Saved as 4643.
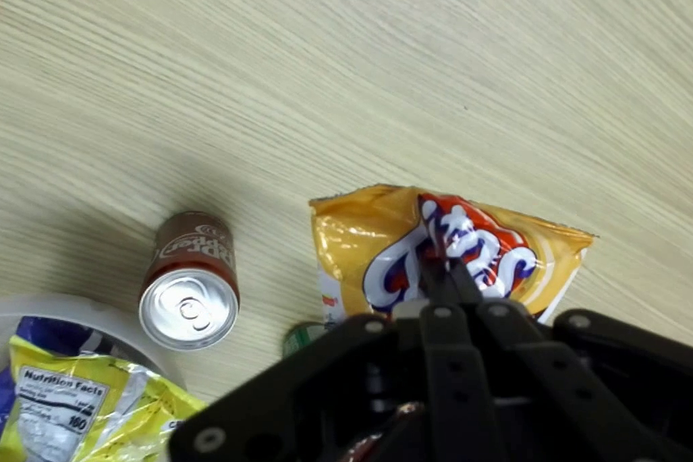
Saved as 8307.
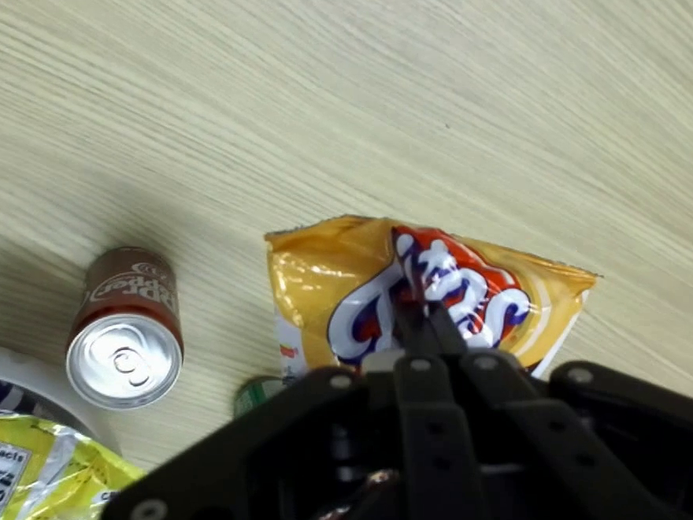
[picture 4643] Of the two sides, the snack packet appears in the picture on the left.
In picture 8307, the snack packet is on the left.
